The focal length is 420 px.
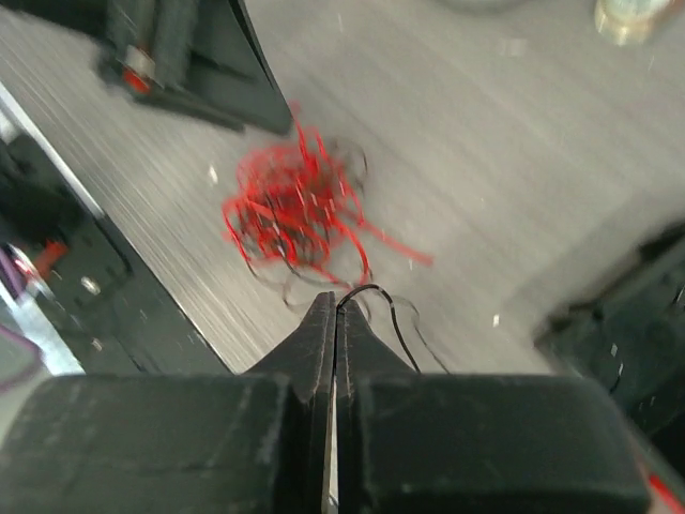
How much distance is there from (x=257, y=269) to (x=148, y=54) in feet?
0.654

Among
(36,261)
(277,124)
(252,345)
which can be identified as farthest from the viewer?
(36,261)

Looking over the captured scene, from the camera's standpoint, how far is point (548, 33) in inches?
14.28

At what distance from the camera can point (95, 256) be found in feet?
1.243

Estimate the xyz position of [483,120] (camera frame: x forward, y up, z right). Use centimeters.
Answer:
(35.8, 11.7, 11.9)

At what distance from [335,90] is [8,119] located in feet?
1.108

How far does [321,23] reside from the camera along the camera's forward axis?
15.52 inches

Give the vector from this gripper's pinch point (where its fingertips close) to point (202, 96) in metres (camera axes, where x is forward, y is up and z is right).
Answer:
(0.067, 0.101, -0.071)

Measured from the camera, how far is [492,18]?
1.220 ft

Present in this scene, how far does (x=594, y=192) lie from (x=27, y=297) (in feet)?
1.667

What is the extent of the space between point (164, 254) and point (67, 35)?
0.869 ft

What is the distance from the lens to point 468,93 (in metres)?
0.364

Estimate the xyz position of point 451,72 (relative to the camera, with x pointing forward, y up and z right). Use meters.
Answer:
(0.369, 0.163, 0.095)

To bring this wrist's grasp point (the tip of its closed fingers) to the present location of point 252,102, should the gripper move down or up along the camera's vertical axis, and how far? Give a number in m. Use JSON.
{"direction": "up", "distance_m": 0.105}

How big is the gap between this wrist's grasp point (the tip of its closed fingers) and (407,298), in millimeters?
202

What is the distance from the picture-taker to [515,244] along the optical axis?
33.8cm

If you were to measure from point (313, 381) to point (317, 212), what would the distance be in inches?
11.43

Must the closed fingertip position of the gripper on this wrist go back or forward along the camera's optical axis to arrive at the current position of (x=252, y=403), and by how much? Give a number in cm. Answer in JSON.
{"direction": "back", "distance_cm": 11.6}

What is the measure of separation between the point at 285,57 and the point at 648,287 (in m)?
0.347

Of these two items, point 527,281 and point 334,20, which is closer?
point 527,281

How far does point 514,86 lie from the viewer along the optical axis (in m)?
0.359

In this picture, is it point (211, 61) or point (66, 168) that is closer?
point (211, 61)

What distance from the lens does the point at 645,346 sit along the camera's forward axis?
31.1cm

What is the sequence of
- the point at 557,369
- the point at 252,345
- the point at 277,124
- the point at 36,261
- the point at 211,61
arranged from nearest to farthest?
the point at 211,61 → the point at 277,124 → the point at 557,369 → the point at 252,345 → the point at 36,261

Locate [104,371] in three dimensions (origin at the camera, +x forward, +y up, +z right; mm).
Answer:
(363, -100, -210)

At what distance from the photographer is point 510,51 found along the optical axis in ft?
1.197

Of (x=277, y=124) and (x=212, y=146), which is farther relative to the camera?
(x=212, y=146)
